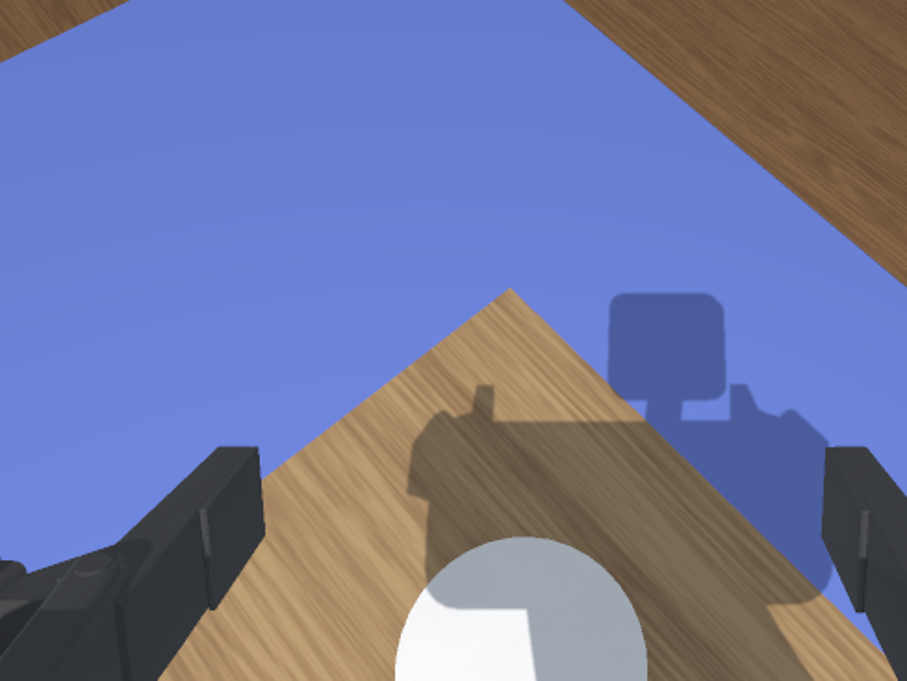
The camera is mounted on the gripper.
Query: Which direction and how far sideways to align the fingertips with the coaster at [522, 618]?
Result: 2.0 centimetres left
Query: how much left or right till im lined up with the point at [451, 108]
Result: 7.5 centimetres left
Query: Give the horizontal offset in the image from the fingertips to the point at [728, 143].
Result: 8.7 centimetres right
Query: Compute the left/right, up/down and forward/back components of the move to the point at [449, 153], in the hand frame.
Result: 7.3 centimetres left / 1.5 centimetres up / 38.0 centimetres forward
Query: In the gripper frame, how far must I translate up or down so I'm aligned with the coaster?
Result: 16.2 centimetres down
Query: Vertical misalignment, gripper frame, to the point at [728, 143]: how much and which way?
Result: 2.0 centimetres up
